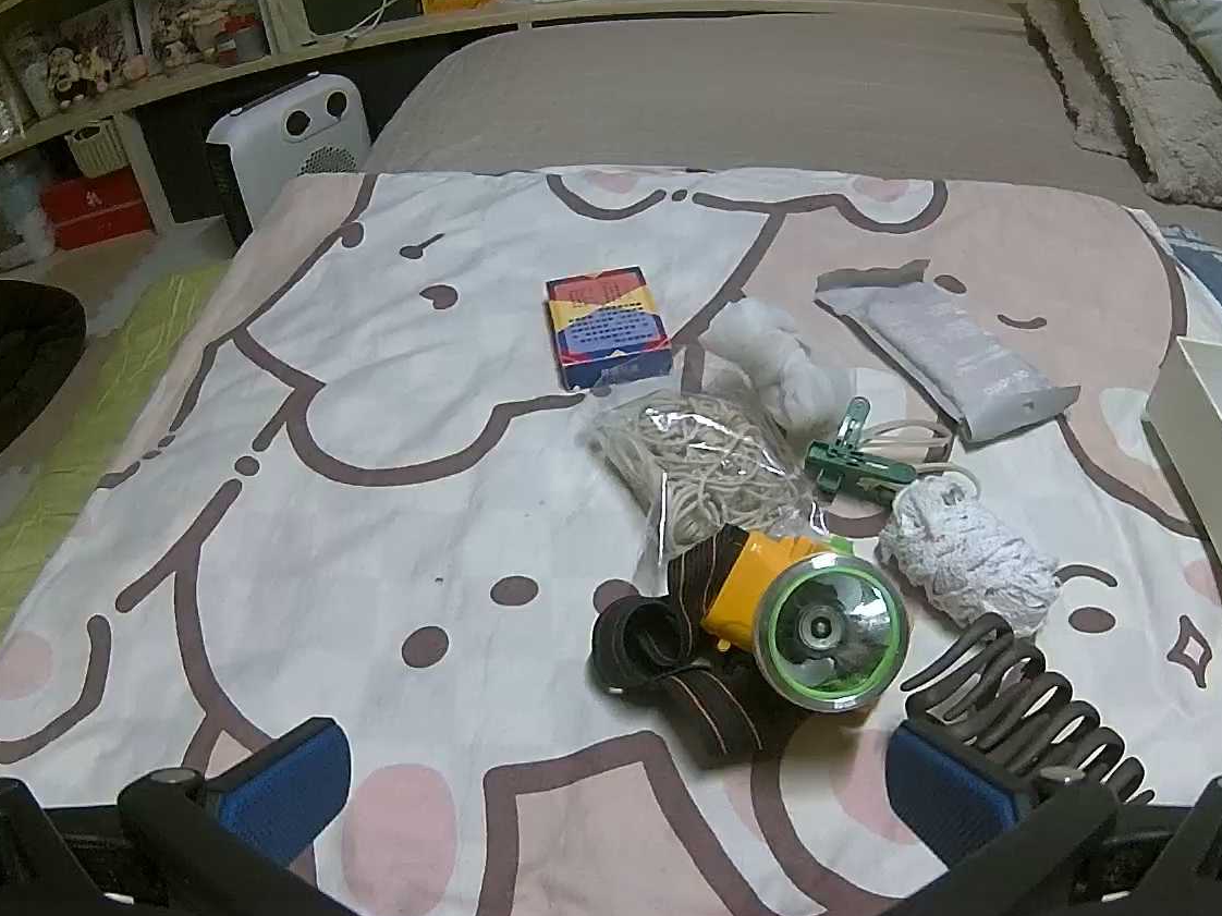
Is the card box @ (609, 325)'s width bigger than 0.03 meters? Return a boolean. true
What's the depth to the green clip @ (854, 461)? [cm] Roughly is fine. 36 centimeters
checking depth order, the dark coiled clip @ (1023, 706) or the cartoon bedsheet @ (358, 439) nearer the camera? the dark coiled clip
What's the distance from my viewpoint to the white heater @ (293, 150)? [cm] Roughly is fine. 92 centimeters
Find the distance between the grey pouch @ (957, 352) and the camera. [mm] 409 millimeters
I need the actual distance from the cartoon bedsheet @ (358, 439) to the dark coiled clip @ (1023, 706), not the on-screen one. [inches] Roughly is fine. 13 inches
